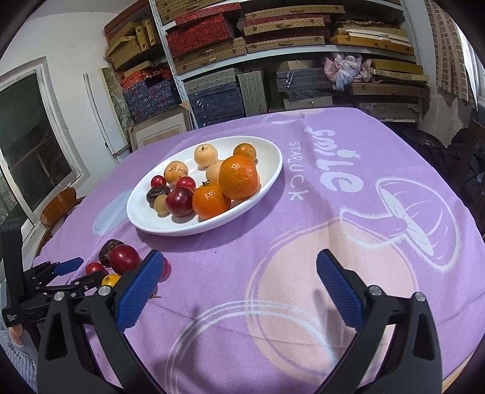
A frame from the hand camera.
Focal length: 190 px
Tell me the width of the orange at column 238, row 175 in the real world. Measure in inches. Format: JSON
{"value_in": 1.6}

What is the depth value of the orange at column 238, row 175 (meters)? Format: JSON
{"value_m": 0.184}

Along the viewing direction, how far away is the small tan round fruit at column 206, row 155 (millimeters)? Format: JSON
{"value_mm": 326}

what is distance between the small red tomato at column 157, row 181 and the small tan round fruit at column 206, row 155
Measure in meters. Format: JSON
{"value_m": 0.100}

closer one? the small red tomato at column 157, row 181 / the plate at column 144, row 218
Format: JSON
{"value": "plate"}

